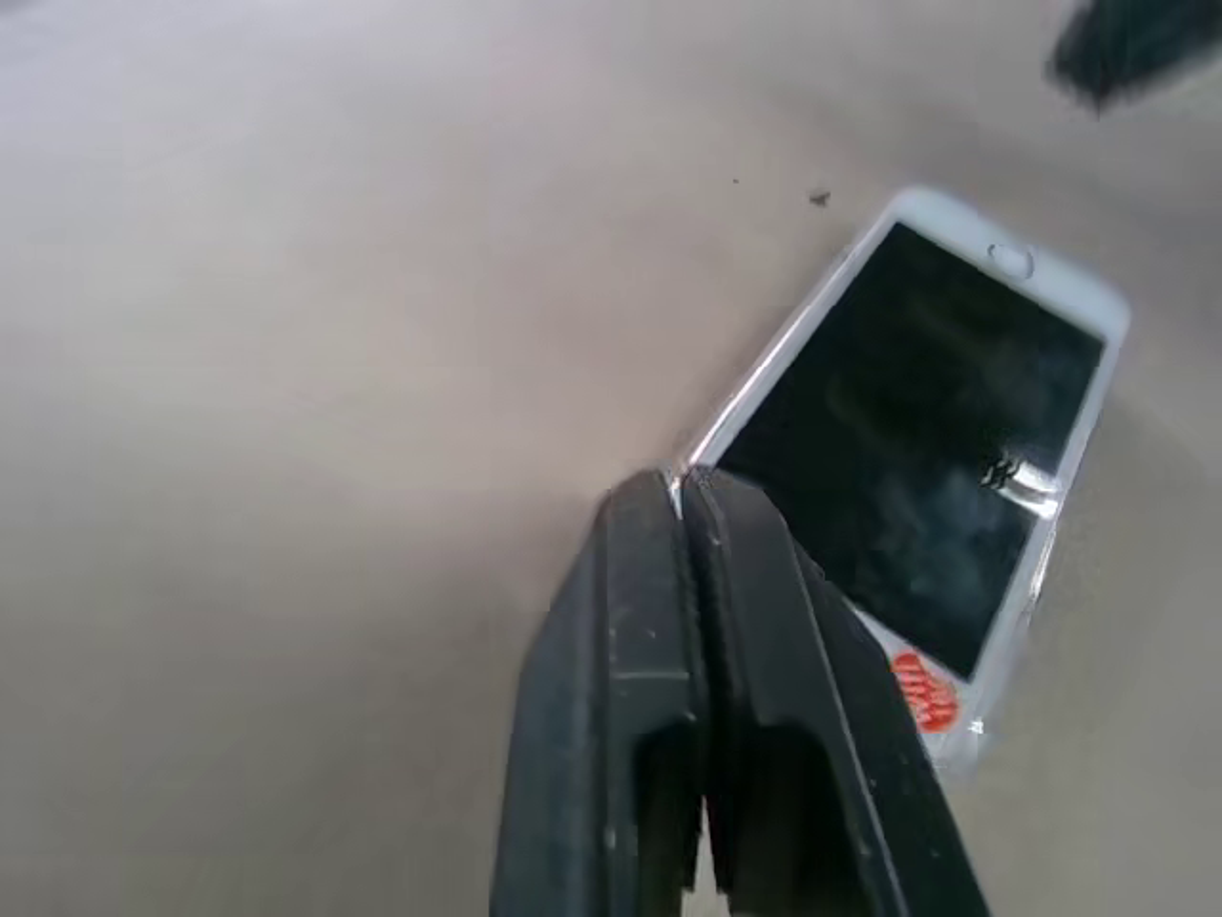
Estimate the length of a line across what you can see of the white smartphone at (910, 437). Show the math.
Actual size ≈ 6.4 cm
Edges: (777, 334), (1051, 547)
Apparent size = sqrt((1051 - 777)^2 + (547 - 334)^2) = 347 px
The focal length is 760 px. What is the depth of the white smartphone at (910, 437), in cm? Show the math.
Depth = focal length * actual size / apparent size = 760 * 6.4 / 347 = 14.0 cm
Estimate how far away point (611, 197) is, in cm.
17.3
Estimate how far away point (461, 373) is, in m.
0.139
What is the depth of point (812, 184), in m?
0.189
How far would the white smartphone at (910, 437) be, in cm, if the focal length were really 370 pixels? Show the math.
Depth = focal length * actual size / apparent size = 370 * 6.4 / 347 = 6.8 cm
